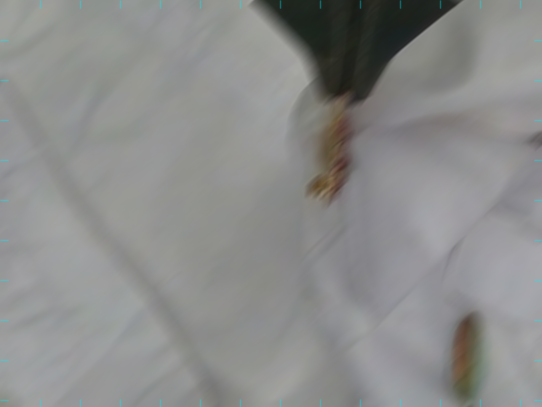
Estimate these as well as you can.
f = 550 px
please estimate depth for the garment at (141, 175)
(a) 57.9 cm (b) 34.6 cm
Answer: (b) 34.6 cm
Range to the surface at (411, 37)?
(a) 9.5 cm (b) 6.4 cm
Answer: (a) 9.5 cm
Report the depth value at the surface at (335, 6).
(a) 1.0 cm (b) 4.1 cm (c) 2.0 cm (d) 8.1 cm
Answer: (d) 8.1 cm
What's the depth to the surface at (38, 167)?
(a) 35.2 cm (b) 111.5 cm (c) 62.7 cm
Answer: (a) 35.2 cm
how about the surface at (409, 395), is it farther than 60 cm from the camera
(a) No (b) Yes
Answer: (a) No
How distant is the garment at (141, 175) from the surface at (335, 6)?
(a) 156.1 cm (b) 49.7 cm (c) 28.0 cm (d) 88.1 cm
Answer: (c) 28.0 cm
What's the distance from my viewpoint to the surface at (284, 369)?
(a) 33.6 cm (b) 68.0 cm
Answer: (a) 33.6 cm
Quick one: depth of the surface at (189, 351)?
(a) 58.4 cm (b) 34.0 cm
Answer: (b) 34.0 cm
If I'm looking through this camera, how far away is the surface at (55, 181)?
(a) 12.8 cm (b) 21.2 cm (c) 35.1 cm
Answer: (c) 35.1 cm
